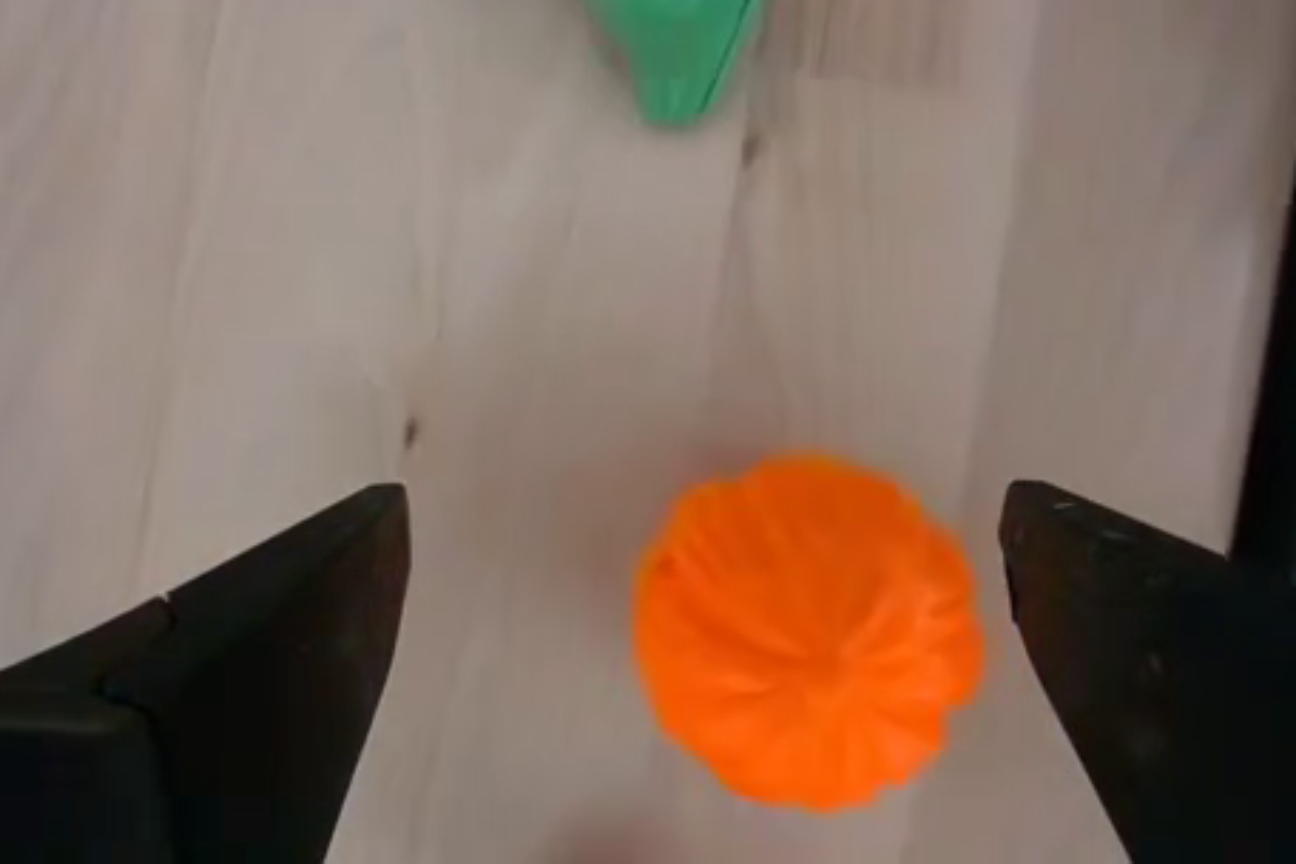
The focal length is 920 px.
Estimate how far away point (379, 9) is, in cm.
14.7
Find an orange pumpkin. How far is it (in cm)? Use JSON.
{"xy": [811, 646], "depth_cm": 11.2}
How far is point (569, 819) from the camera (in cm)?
14.2
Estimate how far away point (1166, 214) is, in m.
0.145
